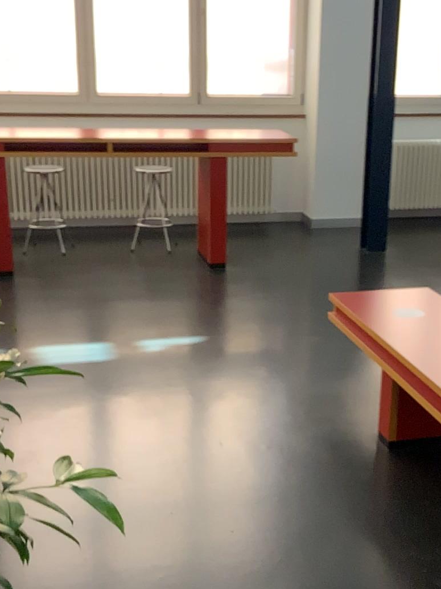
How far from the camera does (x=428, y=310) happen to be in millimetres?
3823

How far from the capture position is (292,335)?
4863mm

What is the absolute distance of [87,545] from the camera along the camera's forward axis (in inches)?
114

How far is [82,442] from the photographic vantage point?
369 cm

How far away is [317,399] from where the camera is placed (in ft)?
13.3

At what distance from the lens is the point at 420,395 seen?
10.1 feet

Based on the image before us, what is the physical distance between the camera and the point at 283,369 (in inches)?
173

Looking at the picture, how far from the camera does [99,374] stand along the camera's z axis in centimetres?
428

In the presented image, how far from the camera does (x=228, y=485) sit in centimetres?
329
